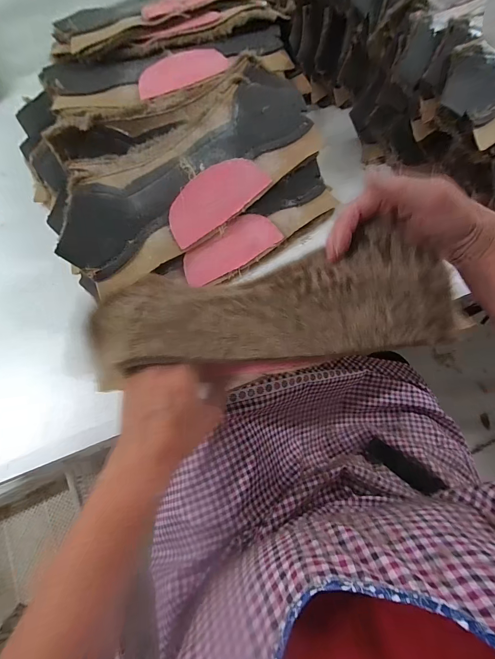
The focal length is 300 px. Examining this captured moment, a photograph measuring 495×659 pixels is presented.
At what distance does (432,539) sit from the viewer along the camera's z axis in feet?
0.721

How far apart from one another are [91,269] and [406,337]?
1.085ft

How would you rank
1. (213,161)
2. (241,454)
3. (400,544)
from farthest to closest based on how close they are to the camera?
(241,454) → (213,161) → (400,544)

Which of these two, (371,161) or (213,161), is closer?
(213,161)

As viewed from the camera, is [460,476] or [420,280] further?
[460,476]

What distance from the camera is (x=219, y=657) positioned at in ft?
0.683

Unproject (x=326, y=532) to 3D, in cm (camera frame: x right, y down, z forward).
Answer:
(6.5, 16.9, 24.8)

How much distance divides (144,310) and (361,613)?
0.971 ft

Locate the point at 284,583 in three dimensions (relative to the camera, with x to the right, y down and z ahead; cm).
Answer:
(2.6, 18.0, 21.1)

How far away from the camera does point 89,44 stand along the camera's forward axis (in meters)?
0.412

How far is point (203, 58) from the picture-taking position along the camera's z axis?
17.27 inches

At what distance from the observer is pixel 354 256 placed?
0.279 meters

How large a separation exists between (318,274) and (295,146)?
20.6cm

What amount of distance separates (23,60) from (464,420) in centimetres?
148.4

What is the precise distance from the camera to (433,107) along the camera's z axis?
375mm

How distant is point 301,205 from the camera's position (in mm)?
408

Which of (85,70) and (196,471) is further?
(85,70)

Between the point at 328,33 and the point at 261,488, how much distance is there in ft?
2.255

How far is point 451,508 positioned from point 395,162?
0.436 m

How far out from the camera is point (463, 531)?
0.750ft

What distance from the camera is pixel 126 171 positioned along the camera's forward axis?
1.127 feet

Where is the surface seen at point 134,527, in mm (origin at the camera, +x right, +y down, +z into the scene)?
(-92, 161, 243)

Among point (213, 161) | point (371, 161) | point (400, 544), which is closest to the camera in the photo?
point (400, 544)
